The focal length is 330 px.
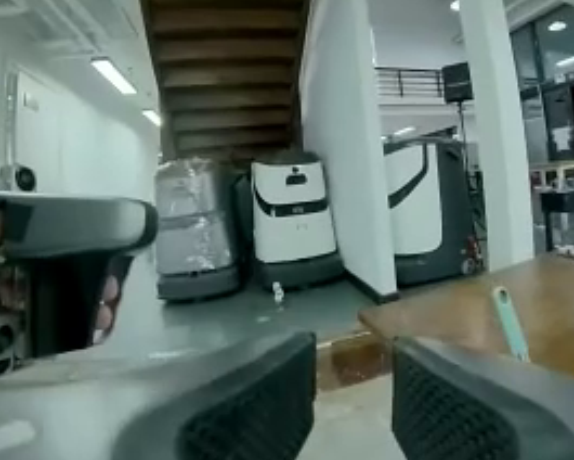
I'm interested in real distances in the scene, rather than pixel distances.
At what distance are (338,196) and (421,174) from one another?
66.2cm

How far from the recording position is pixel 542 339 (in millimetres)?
556

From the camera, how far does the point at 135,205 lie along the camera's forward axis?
16.5 centimetres

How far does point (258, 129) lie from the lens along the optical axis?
3.352 meters

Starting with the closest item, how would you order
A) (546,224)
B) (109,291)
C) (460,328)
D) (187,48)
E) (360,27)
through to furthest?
(109,291), (460,328), (360,27), (546,224), (187,48)

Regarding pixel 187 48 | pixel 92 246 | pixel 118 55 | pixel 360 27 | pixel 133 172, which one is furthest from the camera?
pixel 133 172

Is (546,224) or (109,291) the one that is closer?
(109,291)

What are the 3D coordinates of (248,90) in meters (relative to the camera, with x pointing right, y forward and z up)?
(-0.399, 2.926, 1.295)

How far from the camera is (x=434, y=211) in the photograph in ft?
6.886

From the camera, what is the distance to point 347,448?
1.292 meters

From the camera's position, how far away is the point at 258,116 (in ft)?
10.455

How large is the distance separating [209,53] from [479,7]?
206.9cm

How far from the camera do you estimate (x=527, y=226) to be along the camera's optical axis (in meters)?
1.769

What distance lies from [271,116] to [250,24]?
1073 millimetres

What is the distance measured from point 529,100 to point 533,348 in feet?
27.574

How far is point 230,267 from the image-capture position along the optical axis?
260.7 cm

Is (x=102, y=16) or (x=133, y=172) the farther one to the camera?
(x=133, y=172)

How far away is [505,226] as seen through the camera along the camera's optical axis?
1794mm

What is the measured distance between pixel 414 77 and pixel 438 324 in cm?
786.0

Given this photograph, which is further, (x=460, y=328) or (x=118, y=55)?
(x=118, y=55)

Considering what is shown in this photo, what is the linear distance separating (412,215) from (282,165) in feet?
3.328

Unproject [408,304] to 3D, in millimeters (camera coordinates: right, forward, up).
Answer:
(343, 908, -226)

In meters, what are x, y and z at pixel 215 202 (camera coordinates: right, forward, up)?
(-0.555, 2.560, 0.202)
